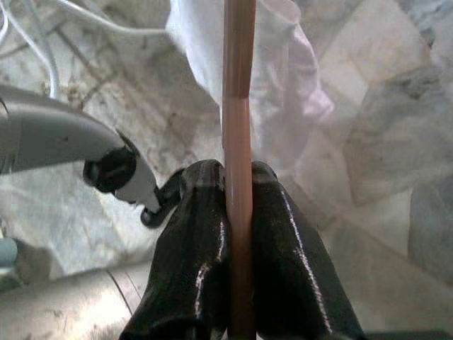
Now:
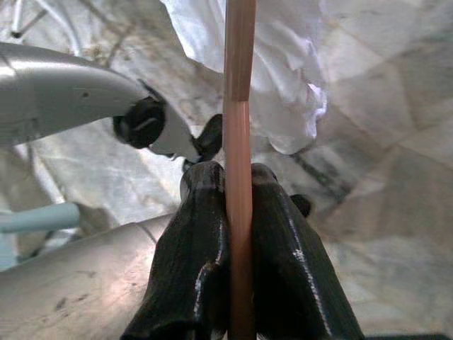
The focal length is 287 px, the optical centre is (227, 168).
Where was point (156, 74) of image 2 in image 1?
[129, 122]
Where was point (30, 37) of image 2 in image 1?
[5, 66]
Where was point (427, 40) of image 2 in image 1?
[365, 133]
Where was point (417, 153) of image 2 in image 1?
[355, 226]
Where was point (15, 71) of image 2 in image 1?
[10, 113]
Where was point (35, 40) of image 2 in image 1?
[9, 69]
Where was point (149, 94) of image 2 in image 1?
[124, 144]
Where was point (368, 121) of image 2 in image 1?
[316, 193]
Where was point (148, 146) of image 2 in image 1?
[113, 191]
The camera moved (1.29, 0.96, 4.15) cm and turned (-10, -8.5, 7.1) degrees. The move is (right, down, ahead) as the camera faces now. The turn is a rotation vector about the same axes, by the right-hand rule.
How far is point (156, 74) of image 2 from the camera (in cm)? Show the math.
In image 1: (129, 122)
Lens distortion: small
Without the rotation = (129, 122) rotated by (10, 8.5, -7.1) degrees = (164, 82)
Parallax in x = 164 - 156 = 8 px, too small to triangulate
Estimated depth ≈ 84.4 cm
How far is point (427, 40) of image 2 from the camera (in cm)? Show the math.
In image 1: (365, 133)
Lens distortion: small
Without the rotation = (365, 133) rotated by (10, 8.5, -7.1) degrees = (420, 52)
Parallax in y = 52 - 40 = 12 px
Pixels from centre = 52 - 168 = -116 px
Depth = (focal length · move down - pixels from centre · move ahead) / parallax = (287 · 0.96 - (-116) · 4.15) / 12 = (275.52 - (-481.4)) / 12 = 756.92 / 12 = 63.1 cm
